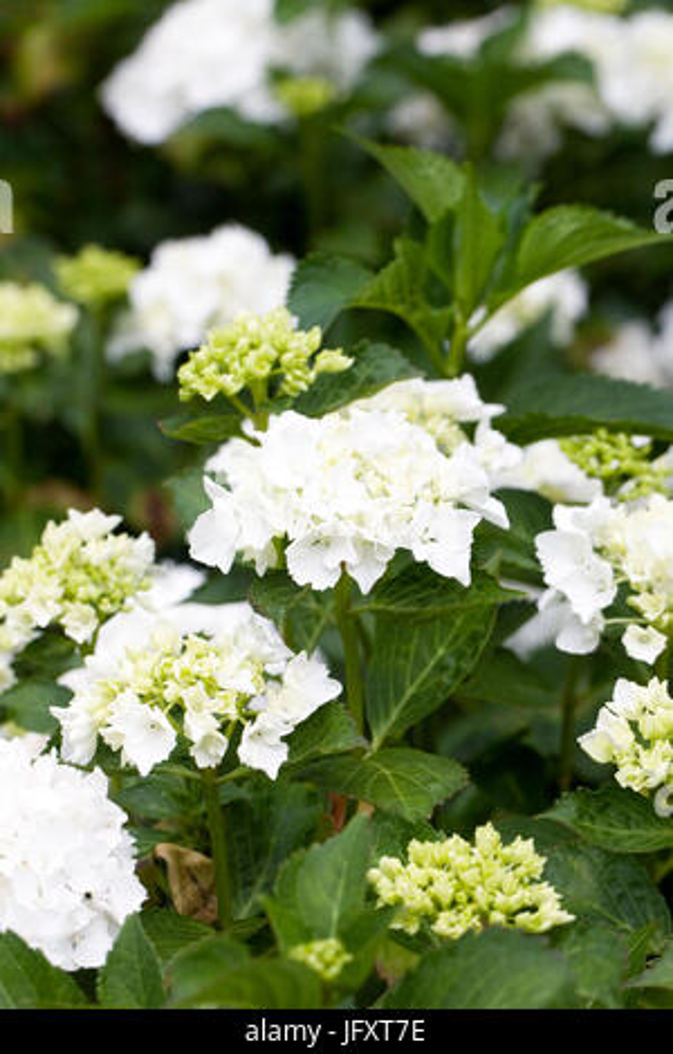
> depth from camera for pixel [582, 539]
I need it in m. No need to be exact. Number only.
1.32
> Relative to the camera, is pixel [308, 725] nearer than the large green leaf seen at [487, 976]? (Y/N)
N
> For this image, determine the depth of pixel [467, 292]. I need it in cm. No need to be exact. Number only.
151
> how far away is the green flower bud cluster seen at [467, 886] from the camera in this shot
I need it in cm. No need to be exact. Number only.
115
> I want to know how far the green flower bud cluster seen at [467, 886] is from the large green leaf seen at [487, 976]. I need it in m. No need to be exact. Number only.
0.08
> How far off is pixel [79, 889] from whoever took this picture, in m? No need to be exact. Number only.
1.18
